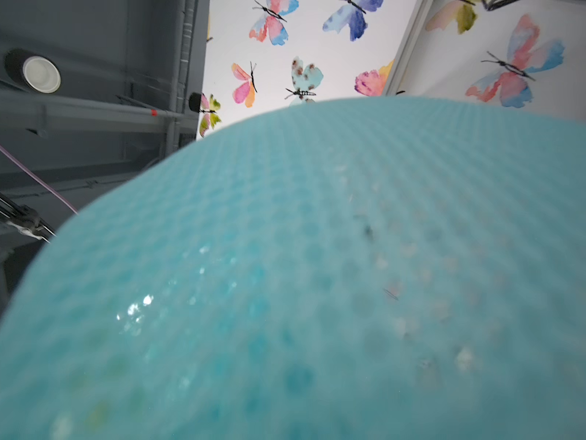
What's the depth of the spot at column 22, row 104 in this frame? 123.0 centimeters
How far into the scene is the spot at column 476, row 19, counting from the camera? 52.6 centimeters
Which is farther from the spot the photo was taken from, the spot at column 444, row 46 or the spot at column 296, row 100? The spot at column 296, row 100
